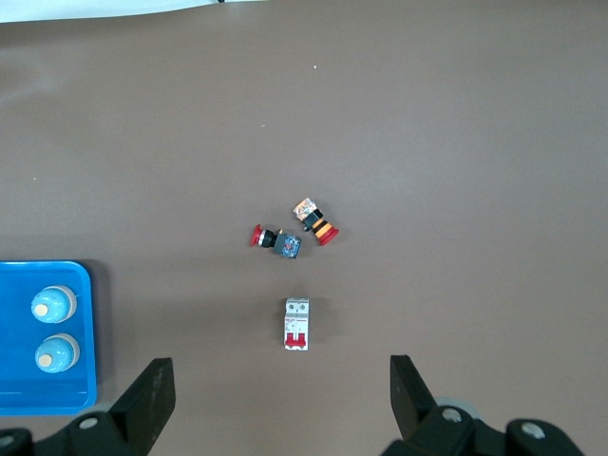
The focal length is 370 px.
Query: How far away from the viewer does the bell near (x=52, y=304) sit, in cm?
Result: 59.9
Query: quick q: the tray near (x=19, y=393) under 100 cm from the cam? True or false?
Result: true
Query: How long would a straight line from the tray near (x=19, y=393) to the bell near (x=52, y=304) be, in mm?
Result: 195
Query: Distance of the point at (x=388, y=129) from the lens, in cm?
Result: 59.9
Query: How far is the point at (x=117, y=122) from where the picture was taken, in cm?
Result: 61.7
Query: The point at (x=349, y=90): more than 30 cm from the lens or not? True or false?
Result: true
